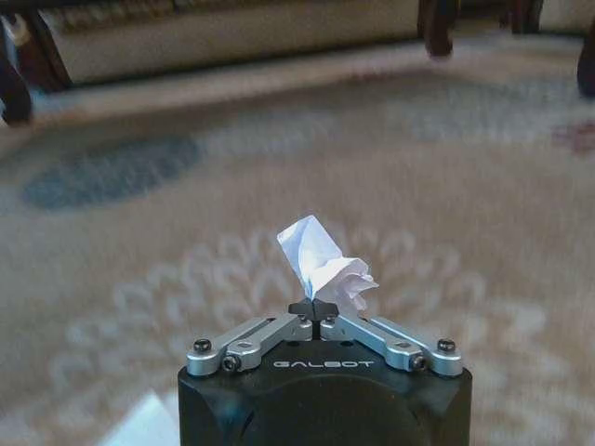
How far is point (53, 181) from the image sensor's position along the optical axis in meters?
0.74

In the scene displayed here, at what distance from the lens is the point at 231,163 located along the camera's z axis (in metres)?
0.71

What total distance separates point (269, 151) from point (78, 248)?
0.39 metres

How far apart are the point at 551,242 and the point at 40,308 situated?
0.57 m

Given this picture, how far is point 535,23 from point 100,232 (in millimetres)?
1828

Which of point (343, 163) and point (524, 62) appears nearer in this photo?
point (343, 163)

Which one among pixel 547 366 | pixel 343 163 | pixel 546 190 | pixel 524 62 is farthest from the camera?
pixel 524 62

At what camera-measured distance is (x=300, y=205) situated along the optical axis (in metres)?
0.53

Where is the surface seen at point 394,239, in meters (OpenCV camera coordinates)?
(0.123, 0.017, 0.438)

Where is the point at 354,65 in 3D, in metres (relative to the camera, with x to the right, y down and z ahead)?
(0.247, -0.636, 1.441)

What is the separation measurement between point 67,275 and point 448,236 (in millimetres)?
470

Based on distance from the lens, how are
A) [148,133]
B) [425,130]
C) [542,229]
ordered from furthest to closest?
[148,133]
[425,130]
[542,229]

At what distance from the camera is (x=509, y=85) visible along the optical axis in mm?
947

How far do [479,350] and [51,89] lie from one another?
6.505ft

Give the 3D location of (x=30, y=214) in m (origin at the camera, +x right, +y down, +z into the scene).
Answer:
(-0.451, -0.019, 0.620)

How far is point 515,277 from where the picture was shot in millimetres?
360

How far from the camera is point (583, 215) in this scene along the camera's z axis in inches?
17.08

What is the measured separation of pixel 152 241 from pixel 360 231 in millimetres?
280

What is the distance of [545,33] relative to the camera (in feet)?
4.91

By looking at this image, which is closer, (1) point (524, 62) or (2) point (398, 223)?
(2) point (398, 223)

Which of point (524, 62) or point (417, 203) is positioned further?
point (524, 62)

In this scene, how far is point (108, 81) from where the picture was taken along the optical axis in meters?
1.67

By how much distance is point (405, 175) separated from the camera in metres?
0.58
